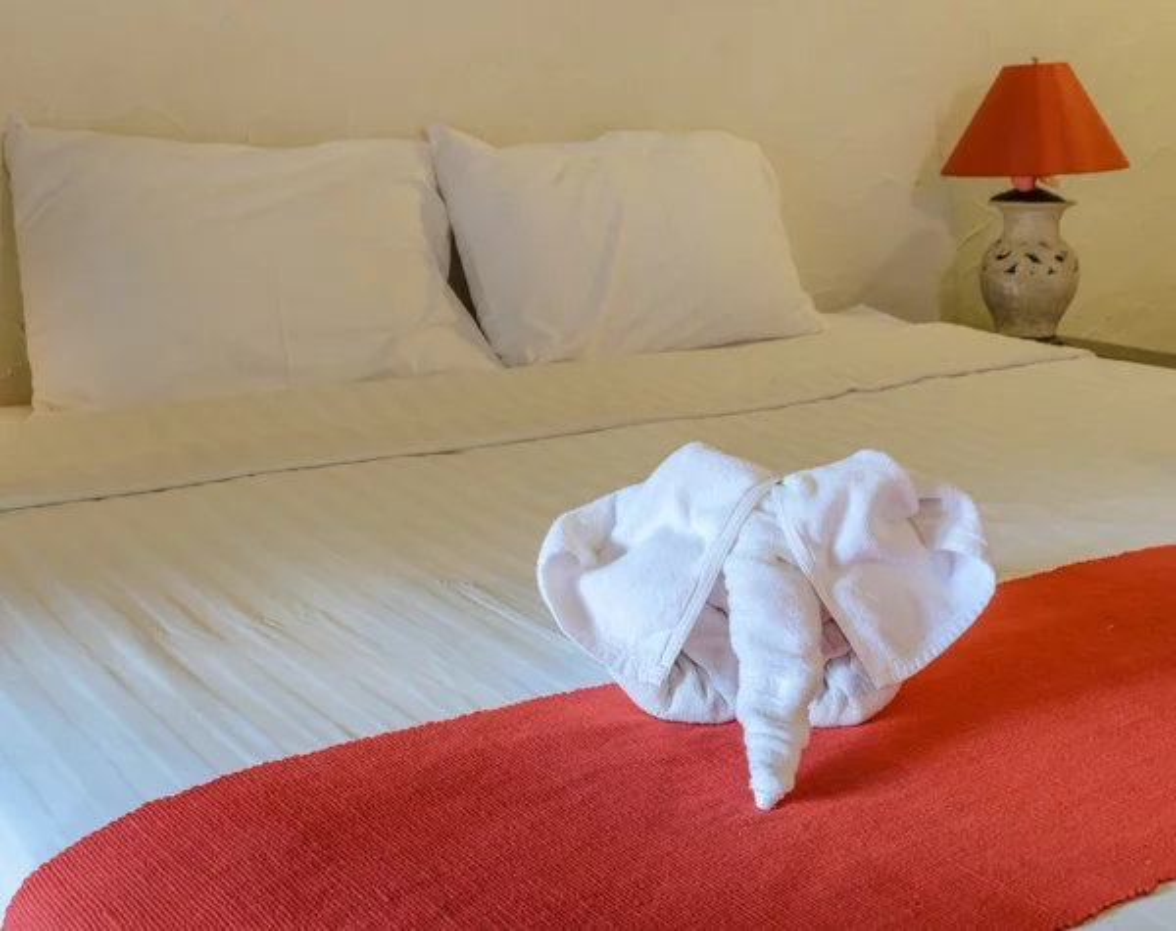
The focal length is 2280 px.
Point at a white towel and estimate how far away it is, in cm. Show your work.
Pixel: (767, 592)
Endpoints: (547, 600), (994, 581)
Span in the image = √((994 - 547)² + (600 - 581)²) = 447 px
True span ≈ 43.9 cm
Distance = focal length · true span / span in the image = 2280 · 43.9 / 447 = 223.9 cm
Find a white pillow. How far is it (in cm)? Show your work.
Pixel: (622, 245)
Endpoints: (449, 218), (794, 269)
Span in the image = √((794 - 449)² + (269 - 218)²) = 349 px
True span ≈ 53.7 cm
Distance = focal length · true span / span in the image = 2280 · 53.7 / 349 = 350.8 cm
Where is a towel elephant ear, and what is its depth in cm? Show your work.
Pixel: (888, 559)
Endpoints: (824, 467), (951, 643)
Span in the image = √((951 - 824)² + (643 - 467)²) = 217 px
True span ≈ 21.5 cm
Distance = focal length · true span / span in the image = 2280 · 21.5 / 217 = 225.9 cm
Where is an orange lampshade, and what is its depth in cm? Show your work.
Pixel: (1035, 128)
Endpoints: (959, 142), (1106, 124)
Span in the image = √((1106 - 959)² + (142 - 124)²) = 148 px
True span ≈ 25.5 cm
Distance = focal length · true span / span in the image = 2280 · 25.5 / 148 = 392.8 cm
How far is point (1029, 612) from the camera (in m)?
2.417
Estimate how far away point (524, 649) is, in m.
2.395
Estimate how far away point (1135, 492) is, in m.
2.781
